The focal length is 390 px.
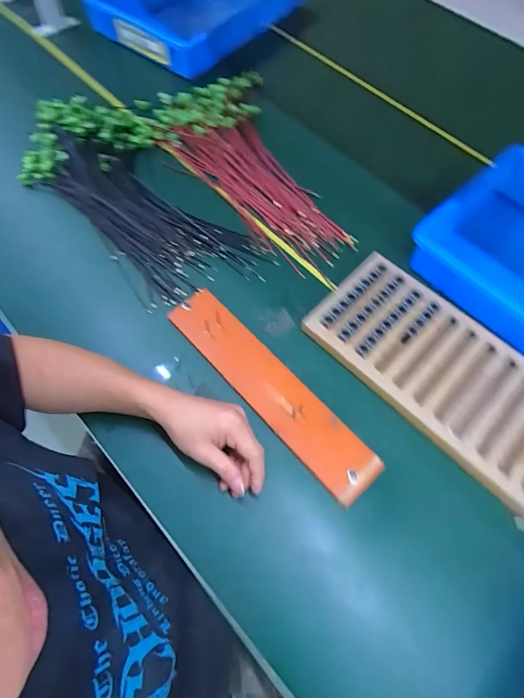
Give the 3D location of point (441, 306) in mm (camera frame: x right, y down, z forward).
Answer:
(255, -60, 558)

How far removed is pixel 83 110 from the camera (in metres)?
0.66

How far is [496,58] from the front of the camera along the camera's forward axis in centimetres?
91.5

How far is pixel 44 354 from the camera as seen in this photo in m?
0.47

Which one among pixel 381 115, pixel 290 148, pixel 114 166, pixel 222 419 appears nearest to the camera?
pixel 222 419

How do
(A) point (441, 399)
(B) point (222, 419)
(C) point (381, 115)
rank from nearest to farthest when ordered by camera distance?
(B) point (222, 419)
(A) point (441, 399)
(C) point (381, 115)

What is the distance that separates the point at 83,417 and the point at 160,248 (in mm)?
267

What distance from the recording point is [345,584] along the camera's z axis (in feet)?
1.53

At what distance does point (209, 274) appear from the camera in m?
0.59

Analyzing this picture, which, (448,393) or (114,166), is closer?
(448,393)

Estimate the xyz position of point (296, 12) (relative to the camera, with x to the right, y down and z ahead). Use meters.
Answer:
(0.077, -0.754, 0.881)

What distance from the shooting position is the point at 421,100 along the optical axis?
1.08 m

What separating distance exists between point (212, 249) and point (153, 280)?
10.2 centimetres

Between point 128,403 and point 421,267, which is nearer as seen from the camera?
point 128,403

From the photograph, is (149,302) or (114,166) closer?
(149,302)

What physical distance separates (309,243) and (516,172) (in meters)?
0.35

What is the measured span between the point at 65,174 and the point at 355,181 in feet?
1.55

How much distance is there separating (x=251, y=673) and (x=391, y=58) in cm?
128.7

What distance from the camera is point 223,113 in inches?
27.62

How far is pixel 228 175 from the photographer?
65.2cm

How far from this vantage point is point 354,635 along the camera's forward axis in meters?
0.44

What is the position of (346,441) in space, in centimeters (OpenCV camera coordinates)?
(10.5, 11.5, 48.9)

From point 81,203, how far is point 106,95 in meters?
0.26
